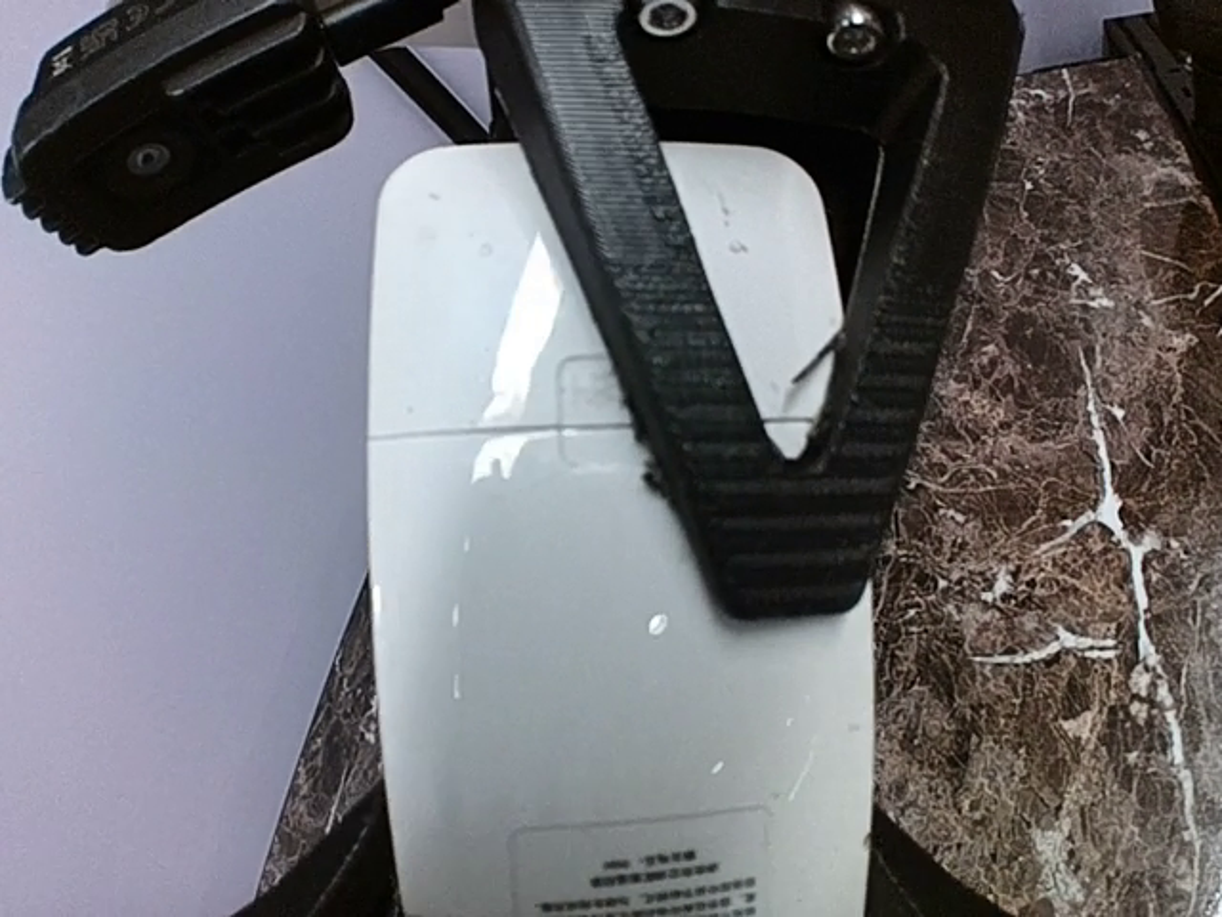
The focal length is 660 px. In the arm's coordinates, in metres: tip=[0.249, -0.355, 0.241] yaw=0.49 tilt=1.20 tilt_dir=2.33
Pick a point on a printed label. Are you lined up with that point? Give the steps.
Printed label: at (640, 872)
Spot straight below the gripper: (610, 808)
Error right in the picture ~ 0.019 m
Error up in the picture ~ -0.013 m
Picture right, in the arm's axes = (cos(yaw), sin(yaw)) = (cos(0.49), sin(0.49)) = (0.882, 0.471)
Picture up, in the arm's axes = (-sin(yaw), cos(yaw)) = (-0.471, 0.882)
Move = error right * picture right + error up * picture up = 0.019 * (0.882, 0.471) + (-0.013) * (-0.471, 0.882) = (0.023, -0.003) m
Target = tip + move = (0.249, -0.355) + (0.023, -0.003) = (0.272, -0.358) m
Distance to move = sqrt(0.023**2 + (-0.003)**2) = 0.023 m
Lined up (within 0.02 m)? 0.023 >= 0.02, so no
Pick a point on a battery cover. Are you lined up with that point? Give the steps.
Battery cover: at (573, 287)
Spot straight below the gripper: (610, 808)
Error right in the picture ~ 0.034 m (measured in the arm's xy plane; from this camera angle, the point appears left of the landing spot)
Error up in the picture ~ 0.040 m
Picture right, in the arm's axes = (cos(yaw), sin(yaw)) = (cos(0.49), sin(0.49)) = (0.882, 0.471)
Picture up, in the arm's axes = (-sin(yaw), cos(yaw)) = (-0.471, 0.882)
Move = error right * picture right + error up * picture up = 0.034 * (0.882, 0.471) + 0.040 * (-0.471, 0.882) = (0.011, 0.051) m
Target = tip + move = (0.249, -0.355) + (0.011, 0.051) = (0.260, -0.304) m
Distance to move = sqrt(0.011**2 + 0.051**2) = 0.052 m
Lined up (within 0.02 m)? 0.052 >= 0.02, so no
